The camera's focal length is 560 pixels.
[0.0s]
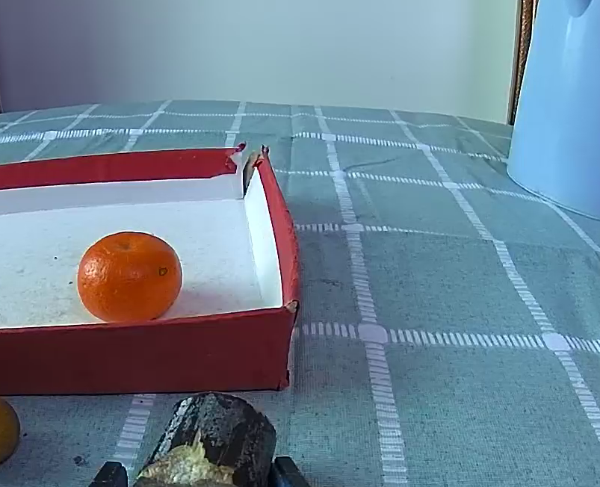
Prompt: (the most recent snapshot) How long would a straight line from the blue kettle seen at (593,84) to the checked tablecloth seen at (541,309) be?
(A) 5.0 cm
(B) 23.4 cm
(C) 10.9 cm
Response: B

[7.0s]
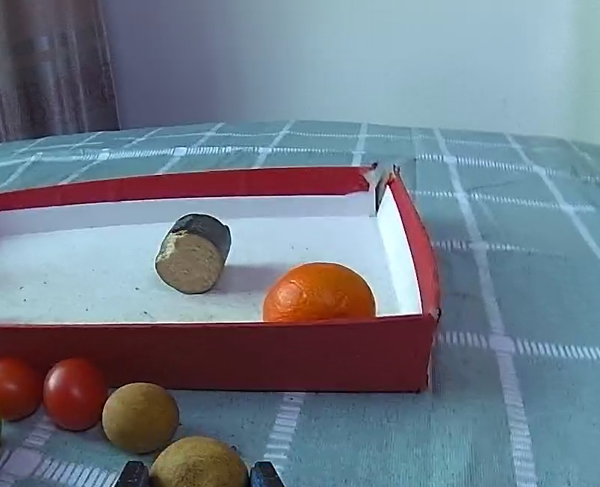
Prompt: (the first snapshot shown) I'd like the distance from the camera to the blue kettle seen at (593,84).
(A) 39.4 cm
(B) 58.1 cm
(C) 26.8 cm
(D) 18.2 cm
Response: A

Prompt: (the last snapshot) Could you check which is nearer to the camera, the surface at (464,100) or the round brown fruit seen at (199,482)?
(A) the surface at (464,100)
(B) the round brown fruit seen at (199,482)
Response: B

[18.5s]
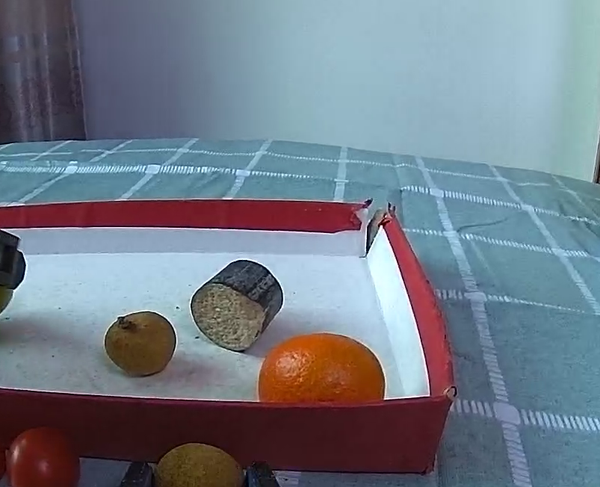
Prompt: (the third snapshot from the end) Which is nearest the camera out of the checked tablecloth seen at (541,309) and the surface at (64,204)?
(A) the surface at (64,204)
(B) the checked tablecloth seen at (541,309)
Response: B

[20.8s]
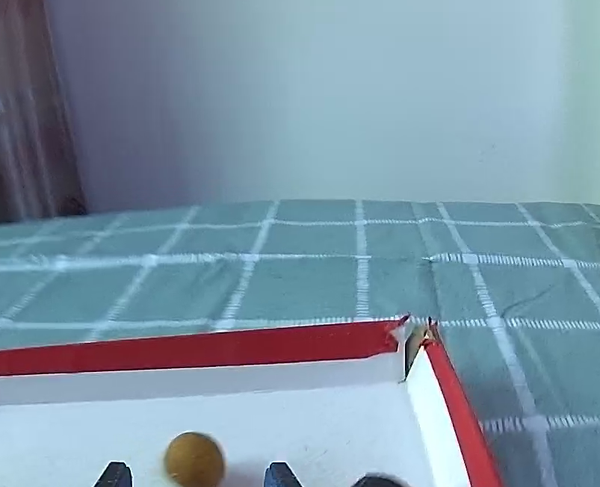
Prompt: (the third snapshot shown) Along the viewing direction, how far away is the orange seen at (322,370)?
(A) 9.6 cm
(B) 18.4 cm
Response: B

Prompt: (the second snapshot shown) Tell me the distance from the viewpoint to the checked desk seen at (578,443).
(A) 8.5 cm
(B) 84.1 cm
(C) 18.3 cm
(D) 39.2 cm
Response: C

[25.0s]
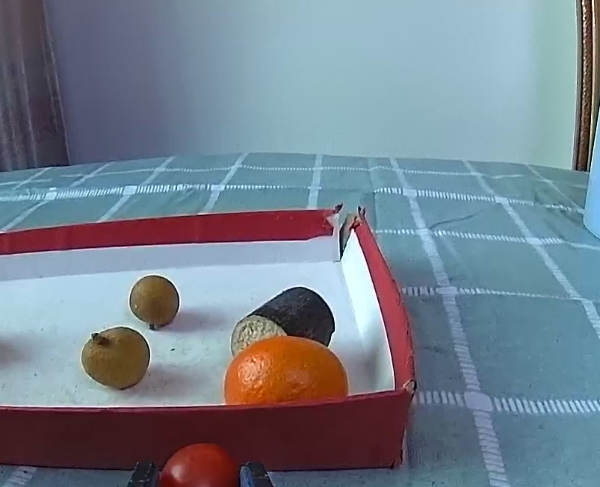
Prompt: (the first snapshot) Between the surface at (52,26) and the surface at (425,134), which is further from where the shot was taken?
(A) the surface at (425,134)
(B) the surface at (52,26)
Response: B

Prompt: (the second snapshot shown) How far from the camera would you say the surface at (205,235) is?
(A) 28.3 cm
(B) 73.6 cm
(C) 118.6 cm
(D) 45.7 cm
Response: A

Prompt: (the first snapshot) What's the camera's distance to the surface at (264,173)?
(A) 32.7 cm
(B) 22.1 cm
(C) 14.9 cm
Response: A

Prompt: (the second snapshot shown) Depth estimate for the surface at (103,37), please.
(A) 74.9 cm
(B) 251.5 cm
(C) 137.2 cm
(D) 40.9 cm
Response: C

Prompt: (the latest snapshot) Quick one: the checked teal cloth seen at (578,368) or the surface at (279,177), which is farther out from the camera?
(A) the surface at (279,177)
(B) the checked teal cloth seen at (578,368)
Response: A

